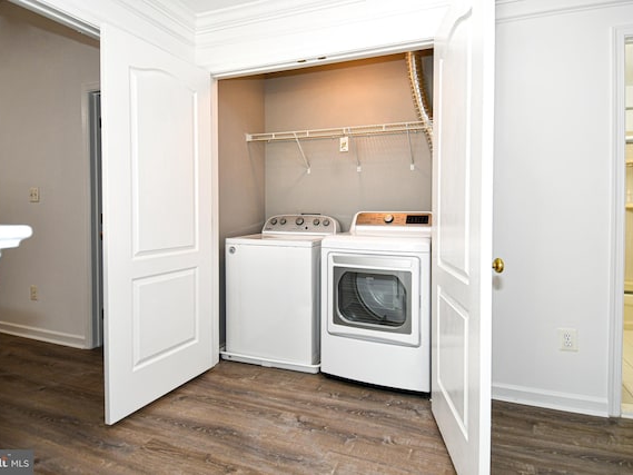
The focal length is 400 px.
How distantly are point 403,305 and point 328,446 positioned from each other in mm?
854

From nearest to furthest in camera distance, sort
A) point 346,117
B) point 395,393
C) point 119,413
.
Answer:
point 119,413
point 395,393
point 346,117

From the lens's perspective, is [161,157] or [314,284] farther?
[314,284]

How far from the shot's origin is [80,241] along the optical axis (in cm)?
295

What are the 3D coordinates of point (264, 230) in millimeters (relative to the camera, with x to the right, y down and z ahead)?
(-411, -52, 3094)

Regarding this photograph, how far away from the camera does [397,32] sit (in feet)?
6.65

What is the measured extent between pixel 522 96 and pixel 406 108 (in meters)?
0.94

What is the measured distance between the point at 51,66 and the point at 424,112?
111 inches

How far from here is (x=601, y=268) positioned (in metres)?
1.99

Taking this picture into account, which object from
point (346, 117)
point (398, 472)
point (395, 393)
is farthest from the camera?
point (346, 117)

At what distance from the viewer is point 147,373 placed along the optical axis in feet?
6.70

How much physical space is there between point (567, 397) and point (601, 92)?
61.0 inches

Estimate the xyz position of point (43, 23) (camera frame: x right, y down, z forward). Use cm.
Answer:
(-208, -163, 300)

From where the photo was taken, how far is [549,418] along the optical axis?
1.98m

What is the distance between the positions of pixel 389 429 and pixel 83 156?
2.77 metres

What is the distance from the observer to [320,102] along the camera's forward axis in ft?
10.4

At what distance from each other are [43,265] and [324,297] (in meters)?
2.29

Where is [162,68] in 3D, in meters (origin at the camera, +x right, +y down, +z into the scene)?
(-0.81, -0.89, 2.07)

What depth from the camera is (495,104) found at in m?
2.14

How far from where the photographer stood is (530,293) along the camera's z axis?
211cm

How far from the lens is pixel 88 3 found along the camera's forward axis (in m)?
1.74

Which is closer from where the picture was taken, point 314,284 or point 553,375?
point 553,375

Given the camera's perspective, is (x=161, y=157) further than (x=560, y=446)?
Yes
